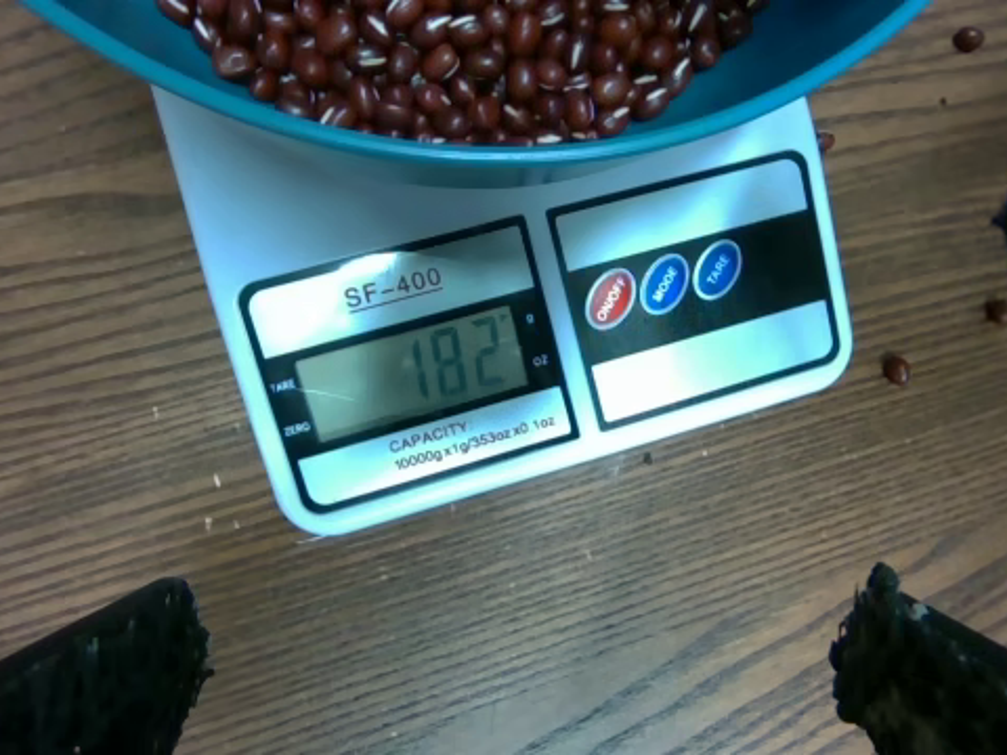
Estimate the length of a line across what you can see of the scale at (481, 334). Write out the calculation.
Physical size ~ 15.1 cm
Opposite edges: (219, 320), (817, 153)
Size in pixels = sqrt((817 - 219)**2 + (320 - 153)**2) = 621 px
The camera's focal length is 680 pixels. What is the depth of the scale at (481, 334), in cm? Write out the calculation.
Depth = focal length * physical size / size in pixels = 680 * 15.1 / 621 = 16.5 cm
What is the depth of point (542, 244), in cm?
16.3
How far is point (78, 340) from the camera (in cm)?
16.8
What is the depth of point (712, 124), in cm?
8.3
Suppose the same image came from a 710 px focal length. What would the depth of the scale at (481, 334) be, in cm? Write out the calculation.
Depth = focal length * physical size / size in pixels = 710 * 15.1 / 621 = 17.3 cm
